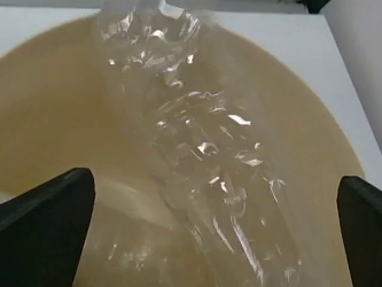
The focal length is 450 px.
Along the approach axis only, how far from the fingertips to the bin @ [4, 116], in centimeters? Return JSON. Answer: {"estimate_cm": 7.0}
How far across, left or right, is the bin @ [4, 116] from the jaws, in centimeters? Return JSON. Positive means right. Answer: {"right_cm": -11.2}
